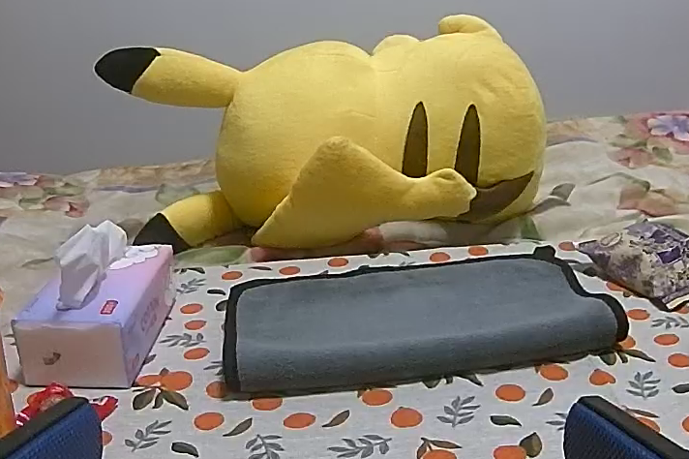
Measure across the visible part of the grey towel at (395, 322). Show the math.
True size ≈ 30.0 cm
Edges: (225, 342), (612, 298)
Size in the image = √((612 − 225)² + (342 − 298)²) = 389 px
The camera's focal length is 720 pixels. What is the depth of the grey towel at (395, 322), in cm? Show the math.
Distance = focal length × true size / size in the image = 720 × 30.0 / 389 = 55.5 cm
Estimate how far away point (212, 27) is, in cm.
178.8
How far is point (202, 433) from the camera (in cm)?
45.7
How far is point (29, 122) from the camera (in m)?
1.834
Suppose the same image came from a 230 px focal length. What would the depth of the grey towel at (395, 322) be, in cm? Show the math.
Distance = focal length × true size / size in the image = 230 × 30.0 / 389 = 17.7 cm
